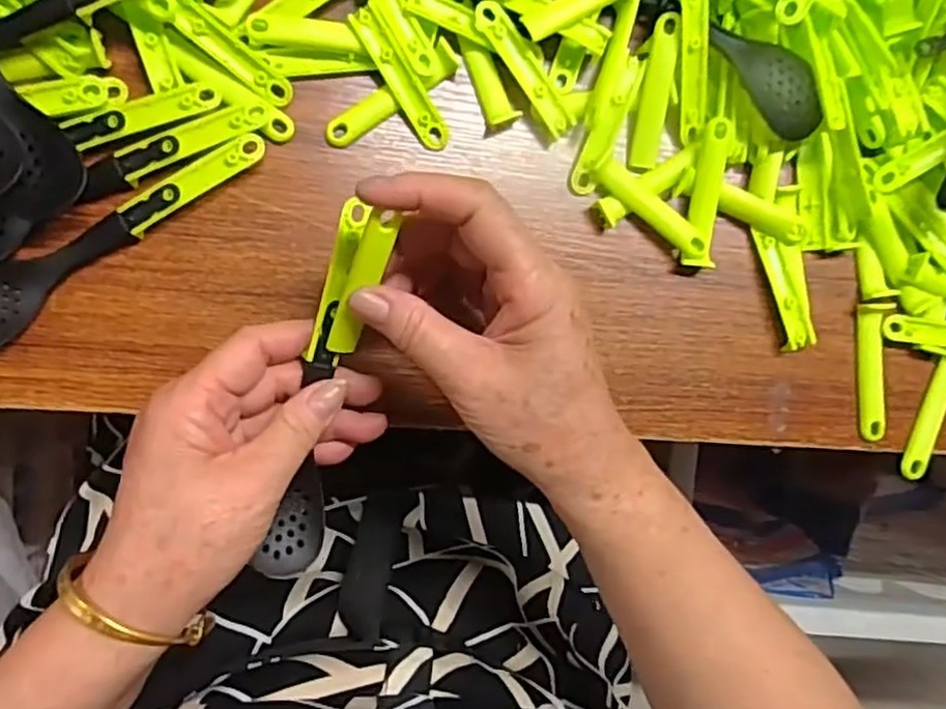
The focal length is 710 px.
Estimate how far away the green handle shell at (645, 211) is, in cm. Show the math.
Opposite edges: (599, 166), (706, 256)
True size ≈ 7.4 cm
Apparent size = √((706 - 599)² + (256 - 166)²) = 140 px
Distance from the camera = focal length × true size / apparent size = 710 × 7.4 / 140 = 37.5 cm
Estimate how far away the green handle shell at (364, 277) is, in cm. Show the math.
Opposite edges: (389, 210), (337, 354)
True size ≈ 6.6 cm
Apparent size = √((389 - 337)² + (354 - 210)²) = 153 px
Distance from the camera = focal length × true size / apparent size = 710 × 6.6 / 153 = 30.6 cm
